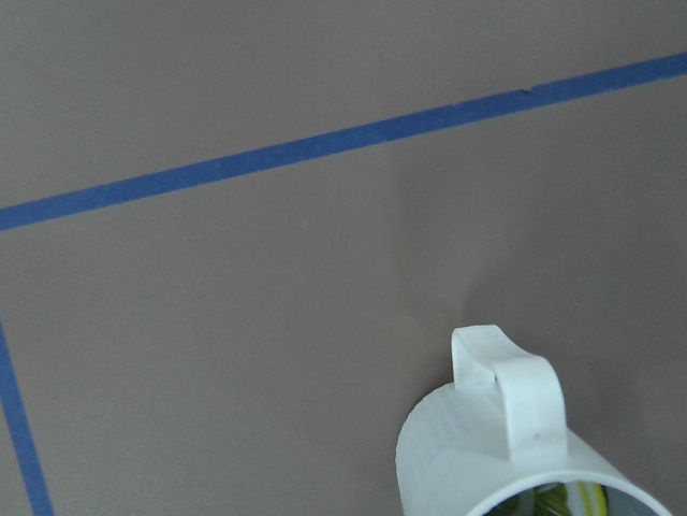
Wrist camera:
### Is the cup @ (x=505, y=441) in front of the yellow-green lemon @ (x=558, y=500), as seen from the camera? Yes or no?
yes

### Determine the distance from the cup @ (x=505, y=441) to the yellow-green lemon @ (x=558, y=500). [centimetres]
approx. 5.6 cm

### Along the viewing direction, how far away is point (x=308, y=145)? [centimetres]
approx. 22.7 cm

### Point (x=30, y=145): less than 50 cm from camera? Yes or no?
yes

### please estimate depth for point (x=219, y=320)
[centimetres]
approx. 23.3 cm

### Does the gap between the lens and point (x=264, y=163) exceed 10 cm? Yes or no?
yes

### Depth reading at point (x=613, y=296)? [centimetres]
approx. 23.4 cm

